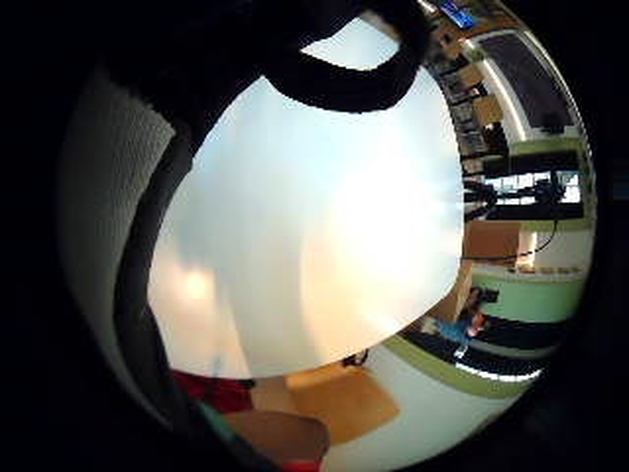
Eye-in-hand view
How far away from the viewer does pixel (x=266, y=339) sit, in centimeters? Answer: 12.4 cm
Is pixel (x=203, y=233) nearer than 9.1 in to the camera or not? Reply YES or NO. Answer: YES
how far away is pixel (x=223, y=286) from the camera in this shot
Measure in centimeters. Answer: 10.9 cm
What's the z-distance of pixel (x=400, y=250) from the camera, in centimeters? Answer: 19.1 cm
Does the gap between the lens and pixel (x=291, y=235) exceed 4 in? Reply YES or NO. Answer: YES
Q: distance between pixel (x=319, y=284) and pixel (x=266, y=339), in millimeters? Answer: 83 mm
